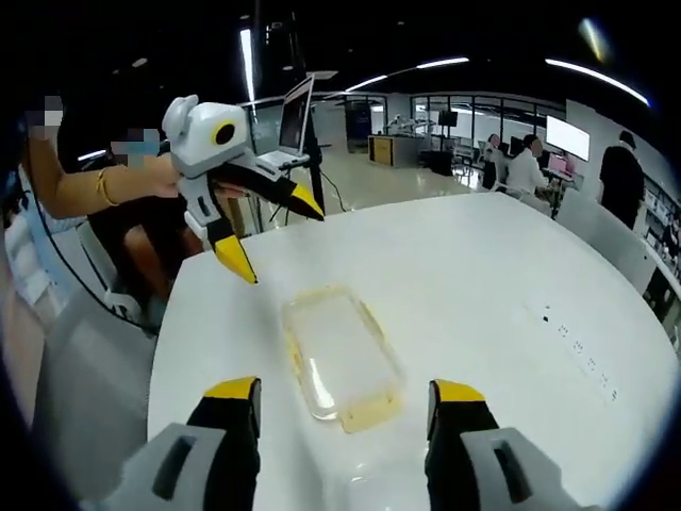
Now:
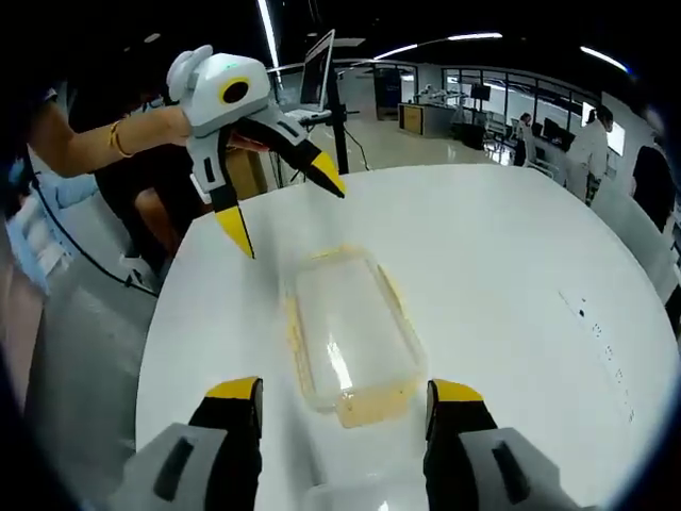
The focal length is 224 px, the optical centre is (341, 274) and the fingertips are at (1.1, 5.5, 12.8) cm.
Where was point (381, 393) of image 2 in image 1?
[375, 402]
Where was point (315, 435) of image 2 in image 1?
[319, 442]
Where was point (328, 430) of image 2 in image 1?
[331, 437]
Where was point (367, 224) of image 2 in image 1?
[348, 263]
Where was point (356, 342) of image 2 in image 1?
[348, 364]
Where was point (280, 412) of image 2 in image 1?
[289, 426]
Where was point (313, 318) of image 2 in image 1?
[308, 346]
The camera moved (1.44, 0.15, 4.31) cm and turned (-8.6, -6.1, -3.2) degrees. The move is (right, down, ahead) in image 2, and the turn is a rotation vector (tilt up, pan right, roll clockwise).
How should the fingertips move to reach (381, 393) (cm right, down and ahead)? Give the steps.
Match in image 1: (375, 402)
Lens distortion: too large to triangulate
Depth by eye ≈ 16.3 cm
Right of the camera ≈ 3.2 cm
Down from the camera ≈ 9.7 cm
From the fingertips = (right, down, depth) − fingertips = (3.2, 9.7, 16.3) − (1.1, 5.5, 12.8) = (2.1, 4.2, 3.5) cm
If I closed now, would that point be between the fingertips? no
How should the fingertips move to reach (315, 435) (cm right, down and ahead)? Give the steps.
Match in image 1: (319, 442)
Lens distortion: too large to triangulate
Depth by eye ≈ 14.2 cm
Right of the camera ≈ -2.1 cm
Down from the camera ≈ 12.6 cm
From the fingertips = (right, down, depth) − fingertips = (-2.1, 12.6, 14.2) − (1.1, 5.5, 12.8) = (-3.2, 7.1, 1.4) cm
If I closed now, would that point be between the fingertips? no
